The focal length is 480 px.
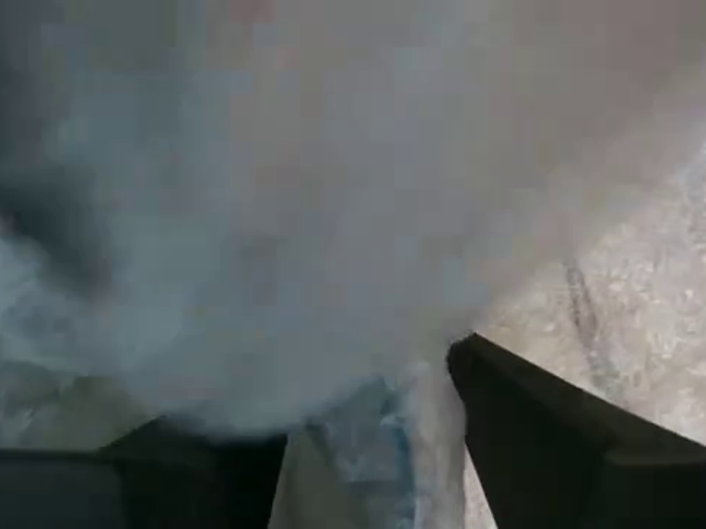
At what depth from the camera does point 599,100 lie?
17.7 cm

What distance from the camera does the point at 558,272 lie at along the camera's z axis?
0.177 metres

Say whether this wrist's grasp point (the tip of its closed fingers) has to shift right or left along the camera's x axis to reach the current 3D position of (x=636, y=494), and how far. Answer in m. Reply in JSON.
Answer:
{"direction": "right", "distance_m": 0.027}

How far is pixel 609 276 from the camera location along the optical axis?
177 mm

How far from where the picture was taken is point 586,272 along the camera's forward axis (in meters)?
0.176

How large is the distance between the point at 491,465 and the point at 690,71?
168 millimetres

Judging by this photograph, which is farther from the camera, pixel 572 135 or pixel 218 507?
pixel 572 135

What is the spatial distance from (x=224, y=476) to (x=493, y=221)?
0.144 metres

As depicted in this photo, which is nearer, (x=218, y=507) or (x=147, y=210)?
(x=218, y=507)

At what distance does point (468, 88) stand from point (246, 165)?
0.082m

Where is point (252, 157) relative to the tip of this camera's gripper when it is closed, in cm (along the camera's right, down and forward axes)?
(-3.9, -5.6, 5.4)

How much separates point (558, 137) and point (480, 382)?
4.81 inches

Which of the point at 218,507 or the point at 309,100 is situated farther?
the point at 309,100

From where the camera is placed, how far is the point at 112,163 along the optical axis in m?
0.160

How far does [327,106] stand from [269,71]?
23 millimetres

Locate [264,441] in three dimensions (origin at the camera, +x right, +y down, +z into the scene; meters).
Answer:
(-0.014, 0.028, 0.075)

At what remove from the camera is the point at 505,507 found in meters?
0.082

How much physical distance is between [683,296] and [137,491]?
7.75 inches

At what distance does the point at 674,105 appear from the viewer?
17.8 cm

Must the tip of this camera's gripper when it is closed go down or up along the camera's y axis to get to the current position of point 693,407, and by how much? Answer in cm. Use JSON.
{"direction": "down", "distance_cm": 3.4}

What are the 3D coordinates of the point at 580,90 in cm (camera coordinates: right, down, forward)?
(8.1, -6.3, 17.6)

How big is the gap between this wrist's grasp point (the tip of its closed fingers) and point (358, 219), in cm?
6.5

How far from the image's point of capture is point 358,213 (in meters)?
0.165

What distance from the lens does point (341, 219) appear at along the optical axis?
0.164 metres

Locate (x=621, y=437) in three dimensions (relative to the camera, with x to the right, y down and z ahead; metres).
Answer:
(0.034, 0.022, 0.062)
